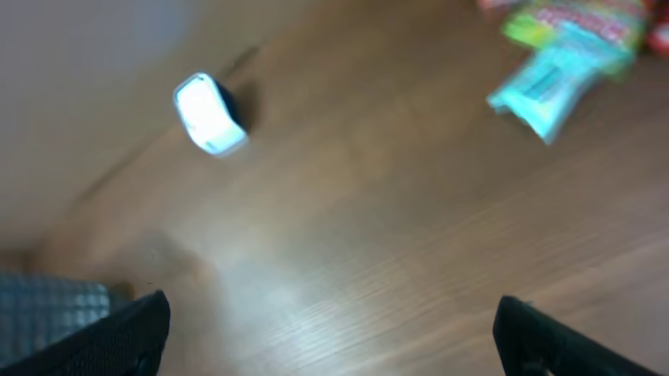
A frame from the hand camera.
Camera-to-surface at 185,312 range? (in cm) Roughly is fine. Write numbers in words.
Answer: Sixty-one centimetres.
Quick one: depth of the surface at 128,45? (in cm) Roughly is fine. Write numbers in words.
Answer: Sixty centimetres.
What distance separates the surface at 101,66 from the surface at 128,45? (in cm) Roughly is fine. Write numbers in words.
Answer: Seven centimetres.
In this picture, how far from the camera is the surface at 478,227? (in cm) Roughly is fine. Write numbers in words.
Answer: Forty-two centimetres.
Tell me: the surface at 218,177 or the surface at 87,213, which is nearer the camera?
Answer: The surface at 218,177.
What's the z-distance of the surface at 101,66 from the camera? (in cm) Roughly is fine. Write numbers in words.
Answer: Sixty-one centimetres.
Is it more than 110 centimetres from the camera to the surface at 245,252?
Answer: No.
